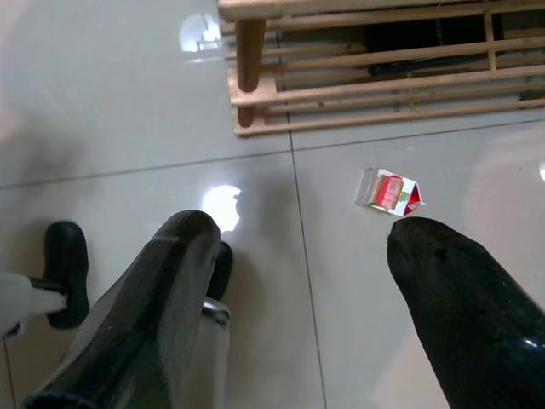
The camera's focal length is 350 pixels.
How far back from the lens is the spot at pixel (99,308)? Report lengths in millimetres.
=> Approx. 61 millimetres.
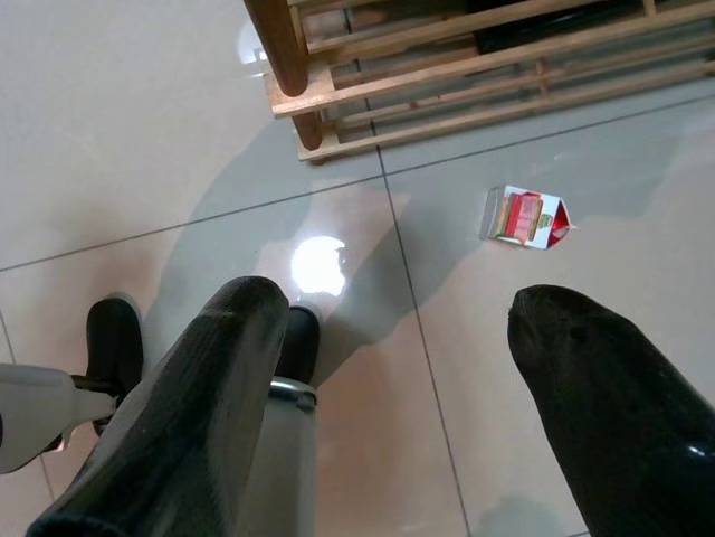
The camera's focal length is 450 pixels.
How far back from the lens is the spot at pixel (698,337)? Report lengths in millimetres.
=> Approx. 629 millimetres.
